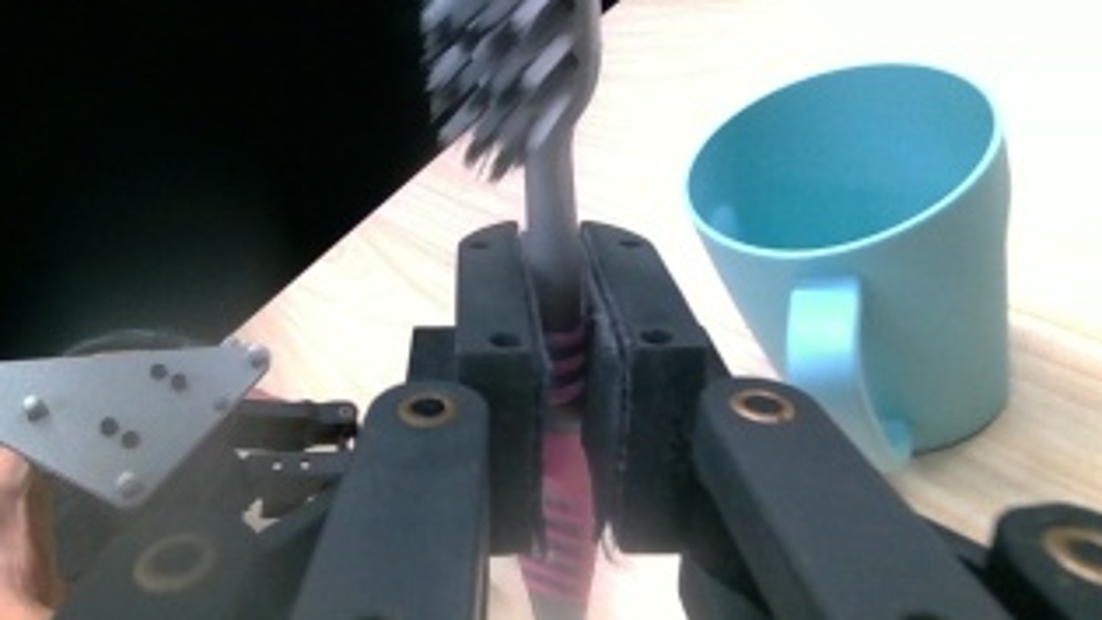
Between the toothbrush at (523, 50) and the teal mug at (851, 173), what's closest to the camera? the toothbrush
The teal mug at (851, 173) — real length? 12.1 cm
